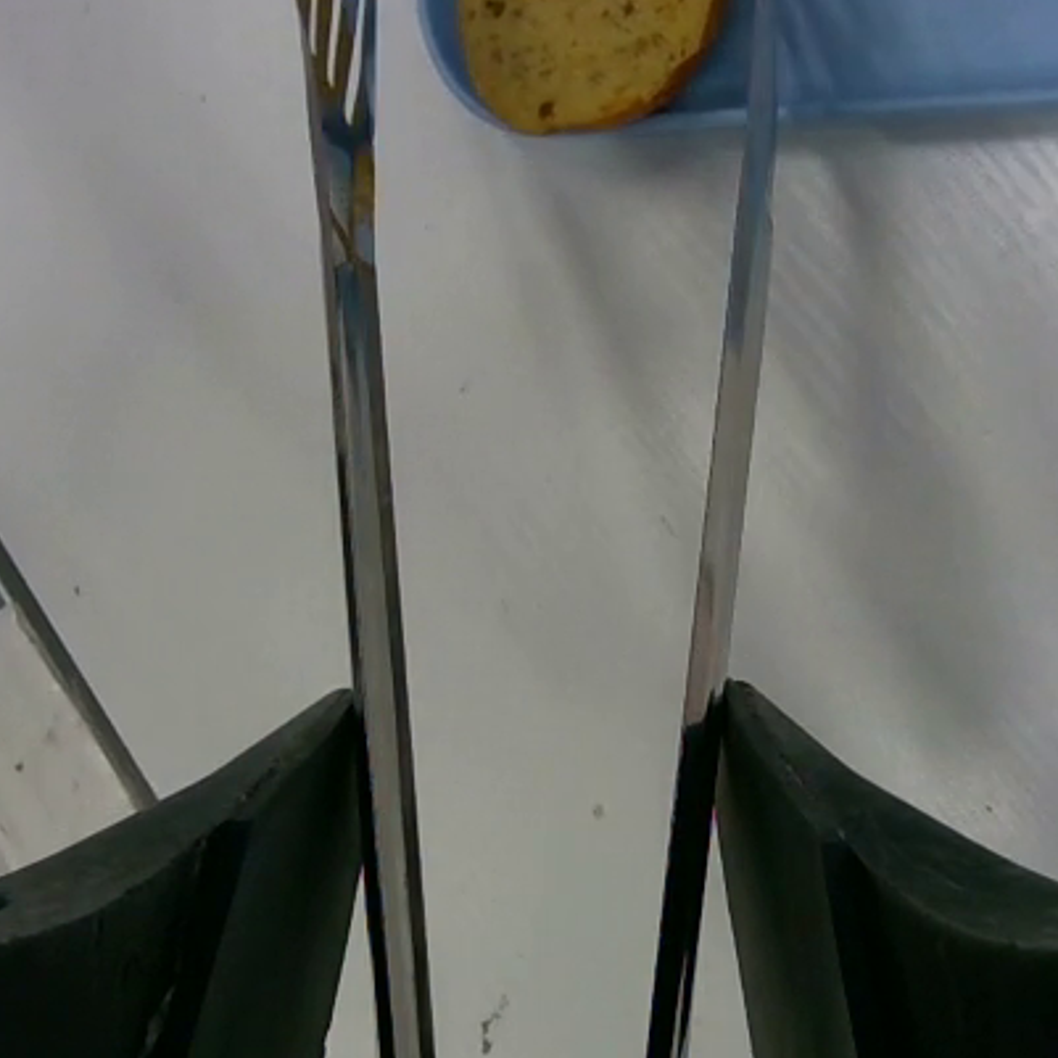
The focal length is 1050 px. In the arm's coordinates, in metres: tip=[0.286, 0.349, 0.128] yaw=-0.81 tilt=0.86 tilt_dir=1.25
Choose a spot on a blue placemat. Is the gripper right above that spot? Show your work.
Blue placemat: pixel (906, 17)
Spot straight below the gripper: (768, 593)
Error right in the picture ~ 0.029 m
Error up in the picture ~ 0.115 m
Picture right, in the arm's axes = (cos(yaw), sin(yaw)) = (cos(-0.81), sin(-0.81)) = (0.689, -0.724)
Picture up, in the arm's axes = (-sin(yaw), cos(yaw)) = (0.724, 0.689)
Move = error right * picture right + error up * picture up = 0.029 * (0.689, -0.724) + 0.115 * (0.724, 0.689) = (0.103, 0.058) m
New position = tip + move = (0.286, 0.349) + (0.103, 0.058) = (0.389, 0.407) m
Distance to move = sqrt(0.103**2 + 0.058**2) = 0.118 m
Lined up (within 0.02 m)? 0.118 >= 0.02, so no
